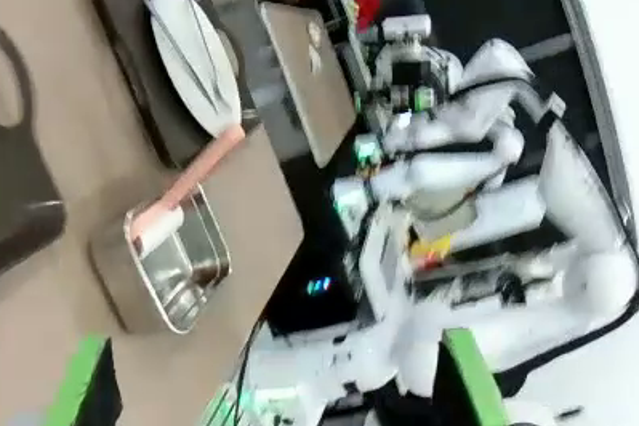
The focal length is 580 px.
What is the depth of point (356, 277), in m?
2.102
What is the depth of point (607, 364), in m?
2.887
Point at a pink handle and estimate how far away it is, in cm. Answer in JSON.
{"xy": [233, 135], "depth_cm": 52.4}
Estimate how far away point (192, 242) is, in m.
0.676
